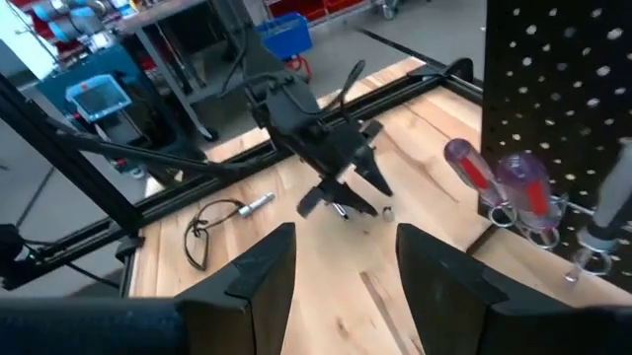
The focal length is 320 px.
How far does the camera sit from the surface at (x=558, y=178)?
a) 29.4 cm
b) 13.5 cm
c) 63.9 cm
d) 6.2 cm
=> a
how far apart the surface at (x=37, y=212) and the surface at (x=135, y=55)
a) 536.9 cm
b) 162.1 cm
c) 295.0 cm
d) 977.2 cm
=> b
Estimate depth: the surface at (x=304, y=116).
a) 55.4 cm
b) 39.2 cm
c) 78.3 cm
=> b
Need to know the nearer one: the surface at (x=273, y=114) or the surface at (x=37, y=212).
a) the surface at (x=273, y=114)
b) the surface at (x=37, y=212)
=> a
